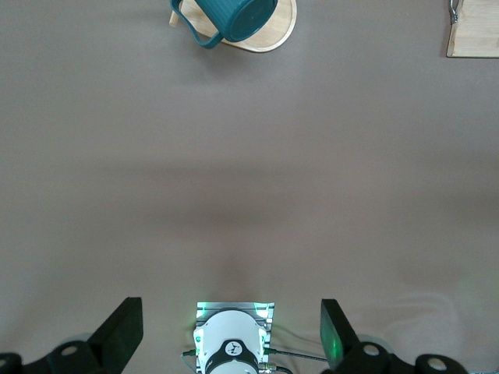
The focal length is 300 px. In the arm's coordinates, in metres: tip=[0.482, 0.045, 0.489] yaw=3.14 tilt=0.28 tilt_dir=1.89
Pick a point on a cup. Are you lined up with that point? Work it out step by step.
Cup: at (231, 18)
Spot straight below the gripper: (224, 138)
Error right in the image ≈ 0.014 m
Error up in the image ≈ 0.175 m
Image right, in the arm's axes = (cos(yaw), sin(yaw)) = (cos(3.14), sin(3.14)) = (-1.000, 0.002)
Image up, in the arm's axes = (-sin(yaw), cos(yaw)) = (-0.002, -1.000)
Move = error right × image right + error up × image up = 0.014 × (-1.000, 0.002) + 0.175 × (-0.002, -1.000) = (-0.014, -0.175) m
Goal = tip + move = (0.482, 0.045) + (-0.014, -0.175) = (0.468, -0.130) m
Length of the move = √((-0.014)² + (-0.175)²) = 0.176 m
Lined up (within 0.02 m)? 0.176 ≥ 0.02, so no
